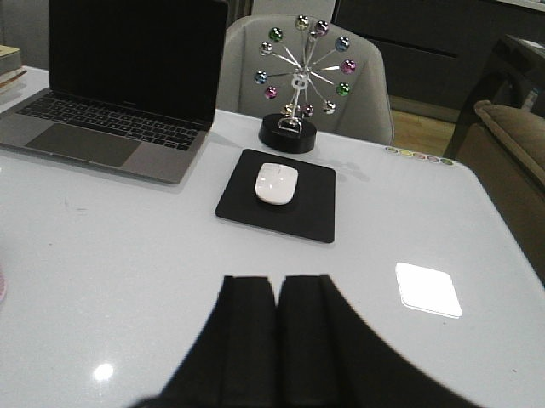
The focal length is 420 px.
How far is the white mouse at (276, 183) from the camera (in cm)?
60.9
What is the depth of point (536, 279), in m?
0.577
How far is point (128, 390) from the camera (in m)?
0.345
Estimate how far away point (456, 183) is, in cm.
77.4
